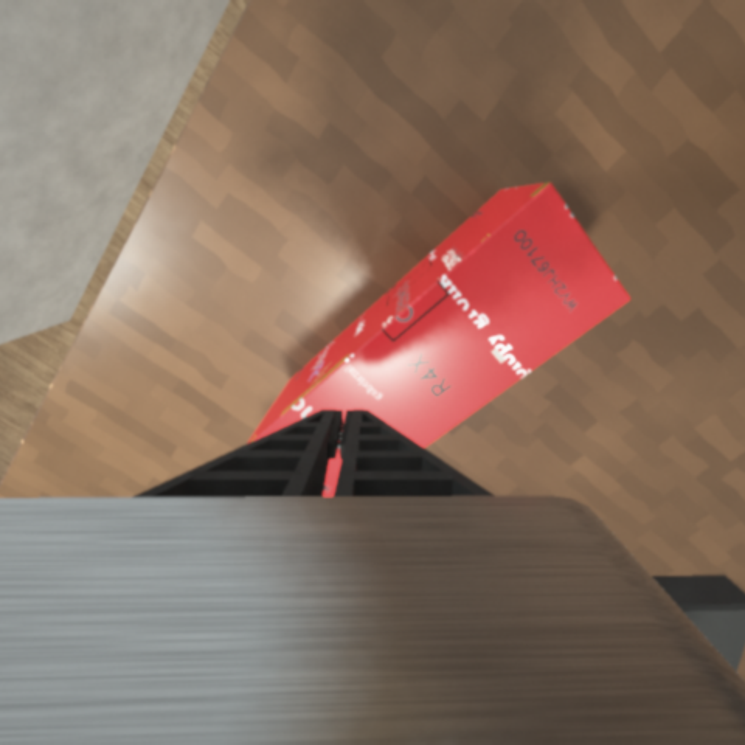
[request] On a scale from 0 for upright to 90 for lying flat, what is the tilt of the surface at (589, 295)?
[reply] Around 90°.
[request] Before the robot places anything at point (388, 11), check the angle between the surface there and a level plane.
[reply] Around 0°.
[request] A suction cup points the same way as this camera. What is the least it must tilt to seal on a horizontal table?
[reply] Around 23°.
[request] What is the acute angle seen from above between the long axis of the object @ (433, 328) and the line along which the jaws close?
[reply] Around 44°.
